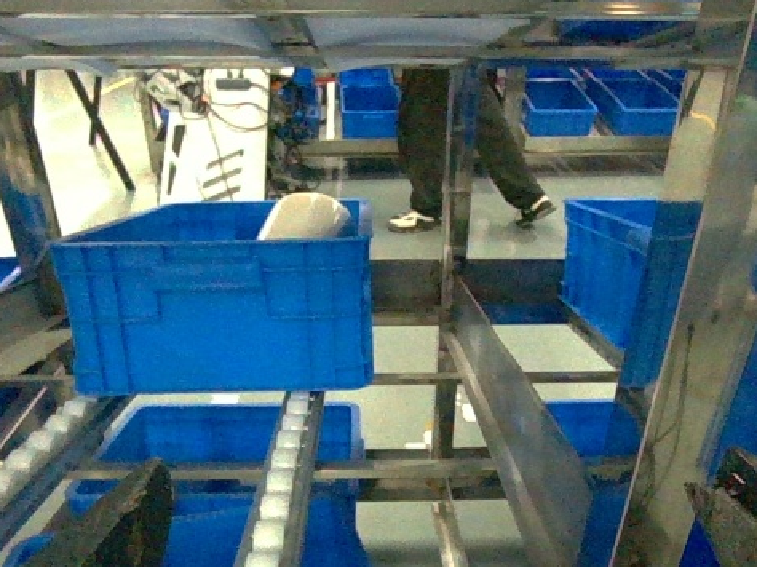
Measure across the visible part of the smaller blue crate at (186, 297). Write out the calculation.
True size ~ 30.8 cm
Edge pixels: (66, 299), (371, 294)
Size in the image = sqrt((371 - 66)**2 + (299 - 294)**2) = 305 px
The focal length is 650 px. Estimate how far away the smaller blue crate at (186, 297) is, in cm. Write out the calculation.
Depth = focal length * true size / size in the image = 650 * 30.8 / 305 = 65.6 cm
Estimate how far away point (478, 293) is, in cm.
107.7
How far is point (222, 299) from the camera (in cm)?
64.8
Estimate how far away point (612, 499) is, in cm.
33.6
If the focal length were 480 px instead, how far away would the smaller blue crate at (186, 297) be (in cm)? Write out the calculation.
Depth = focal length * true size / size in the image = 480 * 30.8 / 305 = 48.5 cm
